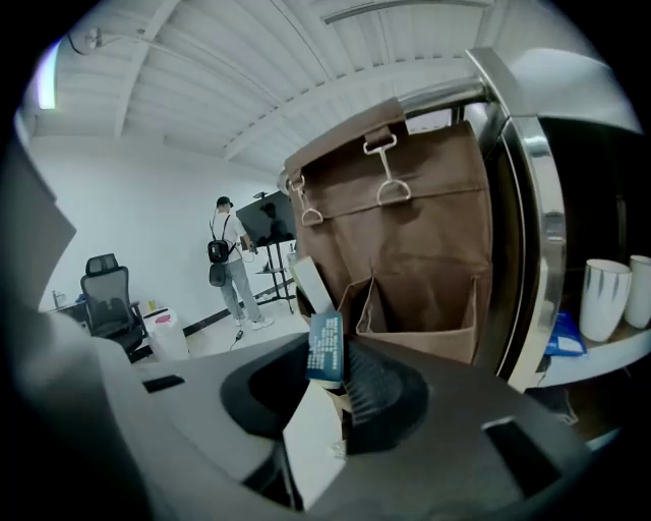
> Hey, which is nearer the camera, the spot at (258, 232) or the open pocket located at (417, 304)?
open pocket located at (417, 304)
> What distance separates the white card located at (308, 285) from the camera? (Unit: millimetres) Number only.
194
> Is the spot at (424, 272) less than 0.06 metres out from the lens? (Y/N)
N
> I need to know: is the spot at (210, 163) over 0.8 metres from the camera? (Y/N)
Y
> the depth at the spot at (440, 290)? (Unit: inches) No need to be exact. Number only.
5
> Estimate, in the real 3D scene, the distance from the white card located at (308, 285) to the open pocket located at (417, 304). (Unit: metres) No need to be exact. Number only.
0.13
